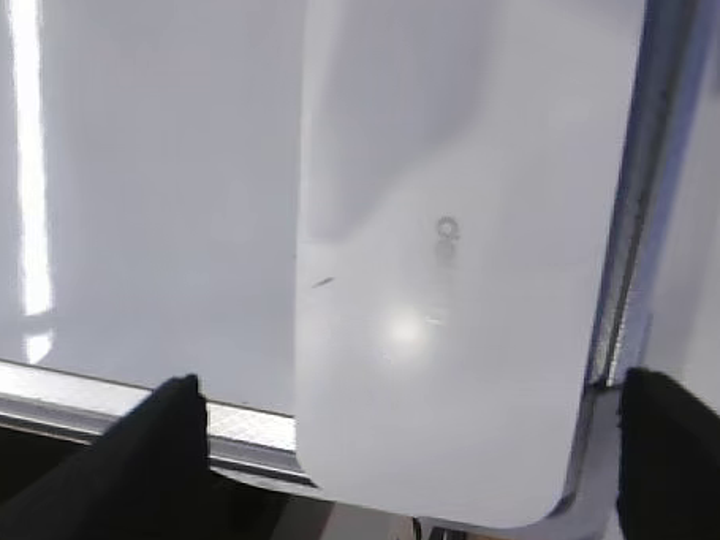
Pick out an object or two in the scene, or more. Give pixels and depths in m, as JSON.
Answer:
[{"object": "eraser", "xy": [469, 211], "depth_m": 0.150}]

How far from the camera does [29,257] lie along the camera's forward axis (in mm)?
220

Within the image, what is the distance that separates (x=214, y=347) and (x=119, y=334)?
0.090 feet

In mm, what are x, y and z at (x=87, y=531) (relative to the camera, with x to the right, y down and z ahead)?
(-28, 27, 84)

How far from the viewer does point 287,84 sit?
192 mm

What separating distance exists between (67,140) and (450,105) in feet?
0.368

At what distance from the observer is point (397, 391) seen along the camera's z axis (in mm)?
168

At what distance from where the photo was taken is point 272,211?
20.3 centimetres

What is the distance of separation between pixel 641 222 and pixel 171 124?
0.119 m

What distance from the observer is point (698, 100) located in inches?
6.76

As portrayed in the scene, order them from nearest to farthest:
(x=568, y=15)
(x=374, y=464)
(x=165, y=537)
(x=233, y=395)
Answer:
1. (x=165, y=537)
2. (x=568, y=15)
3. (x=374, y=464)
4. (x=233, y=395)

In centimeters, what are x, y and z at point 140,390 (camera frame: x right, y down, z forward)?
(-6.0, 3.3, 22.0)

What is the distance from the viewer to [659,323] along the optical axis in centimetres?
19.5

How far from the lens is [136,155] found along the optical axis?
20.6 cm

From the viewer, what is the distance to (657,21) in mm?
165

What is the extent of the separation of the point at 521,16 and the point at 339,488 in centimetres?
11.0

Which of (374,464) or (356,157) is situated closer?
(356,157)

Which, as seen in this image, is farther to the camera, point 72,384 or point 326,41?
point 72,384
